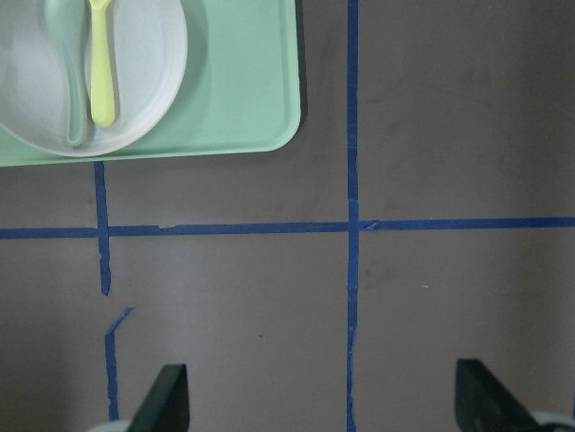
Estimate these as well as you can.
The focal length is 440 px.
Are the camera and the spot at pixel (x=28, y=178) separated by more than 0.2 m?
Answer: Yes.
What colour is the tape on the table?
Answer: Blue
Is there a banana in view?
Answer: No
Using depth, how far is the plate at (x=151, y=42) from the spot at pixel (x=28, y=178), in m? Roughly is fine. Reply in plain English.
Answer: Best guess: 0.18 m.
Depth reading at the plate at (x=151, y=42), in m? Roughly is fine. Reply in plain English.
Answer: 0.40 m or so.
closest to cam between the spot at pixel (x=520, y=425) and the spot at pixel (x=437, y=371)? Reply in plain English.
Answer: The spot at pixel (x=520, y=425) is closer.
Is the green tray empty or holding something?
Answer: Holding something
